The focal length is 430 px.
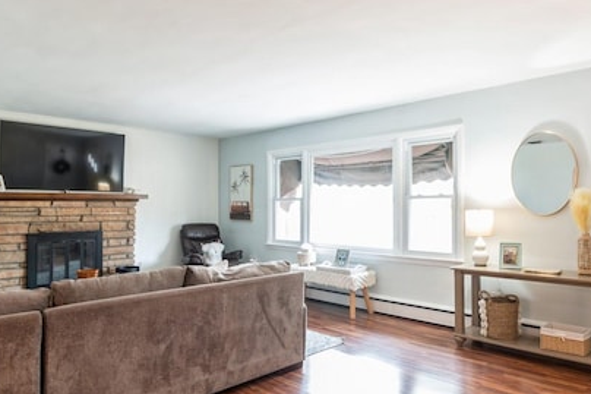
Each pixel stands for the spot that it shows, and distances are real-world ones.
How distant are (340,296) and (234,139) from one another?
3.20 meters

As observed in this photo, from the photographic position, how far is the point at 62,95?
186 inches

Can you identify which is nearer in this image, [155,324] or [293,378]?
[155,324]

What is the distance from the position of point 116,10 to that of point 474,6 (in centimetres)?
209

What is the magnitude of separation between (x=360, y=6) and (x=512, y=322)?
284 cm

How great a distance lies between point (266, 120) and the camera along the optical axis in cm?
576

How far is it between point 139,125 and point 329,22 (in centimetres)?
440

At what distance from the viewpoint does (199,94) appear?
450 centimetres

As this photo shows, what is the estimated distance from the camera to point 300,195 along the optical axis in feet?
19.7

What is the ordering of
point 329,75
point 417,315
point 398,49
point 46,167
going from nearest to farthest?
point 398,49 → point 329,75 → point 417,315 → point 46,167

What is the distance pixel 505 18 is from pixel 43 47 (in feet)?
10.5

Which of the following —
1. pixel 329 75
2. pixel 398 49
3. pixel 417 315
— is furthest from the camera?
pixel 417 315

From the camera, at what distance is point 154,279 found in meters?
2.71

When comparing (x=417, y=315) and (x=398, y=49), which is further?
(x=417, y=315)

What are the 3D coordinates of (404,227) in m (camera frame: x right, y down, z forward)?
(1.23, 0.34, 4.73)

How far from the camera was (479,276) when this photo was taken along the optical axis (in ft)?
12.8

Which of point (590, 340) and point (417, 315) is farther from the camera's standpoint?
point (417, 315)

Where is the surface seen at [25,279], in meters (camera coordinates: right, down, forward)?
(-3.19, 0.97, 5.45)

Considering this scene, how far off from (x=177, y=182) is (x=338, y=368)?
4.59 meters

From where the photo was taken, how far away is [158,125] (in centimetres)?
630

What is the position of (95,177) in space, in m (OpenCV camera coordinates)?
(-2.64, -0.26, 6.01)

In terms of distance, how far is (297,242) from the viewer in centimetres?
607

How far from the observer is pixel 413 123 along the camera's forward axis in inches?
182
